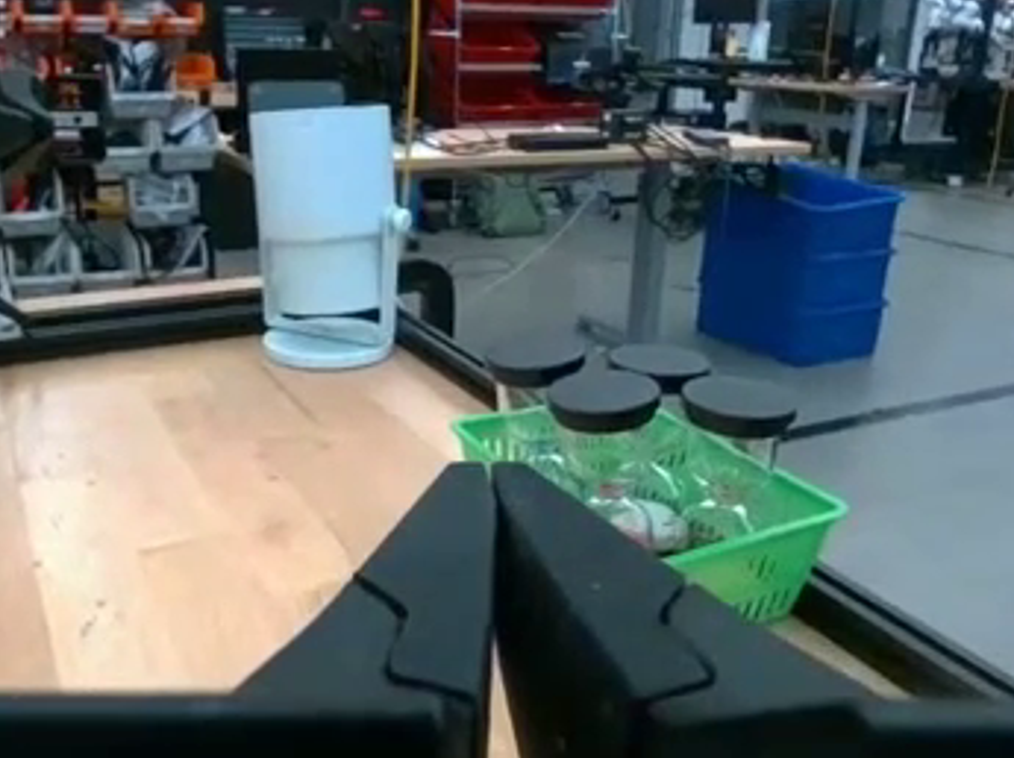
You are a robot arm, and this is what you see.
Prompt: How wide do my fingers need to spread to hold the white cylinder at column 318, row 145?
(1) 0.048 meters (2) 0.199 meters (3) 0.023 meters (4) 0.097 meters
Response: 4

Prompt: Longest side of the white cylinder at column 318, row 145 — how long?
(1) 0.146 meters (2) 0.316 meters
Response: 1

